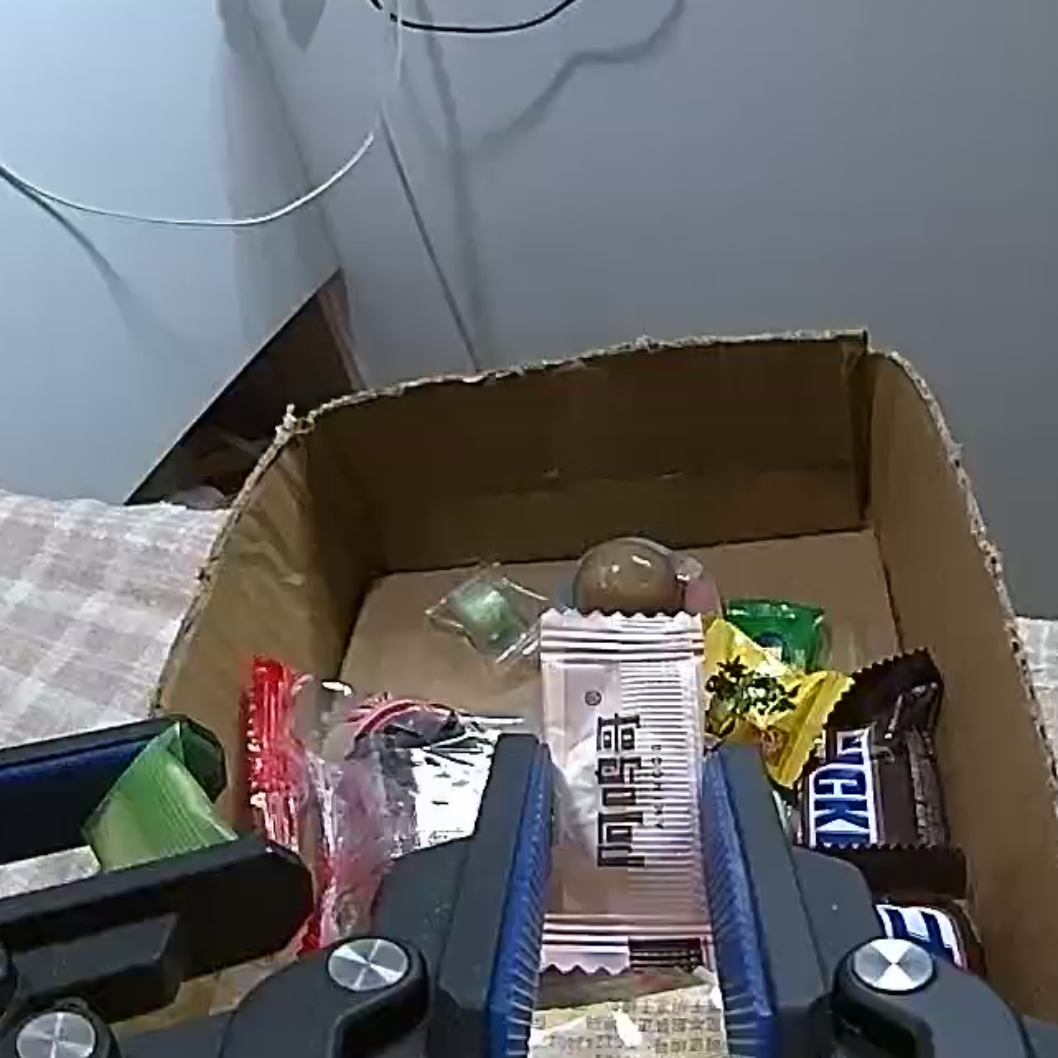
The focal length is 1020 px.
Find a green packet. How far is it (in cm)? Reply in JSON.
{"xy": [795, 628], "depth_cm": 25.1}
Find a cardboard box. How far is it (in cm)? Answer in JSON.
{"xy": [805, 465], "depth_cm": 28.0}
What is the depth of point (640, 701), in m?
0.129
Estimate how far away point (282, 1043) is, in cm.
6.8
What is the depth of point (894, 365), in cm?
24.3
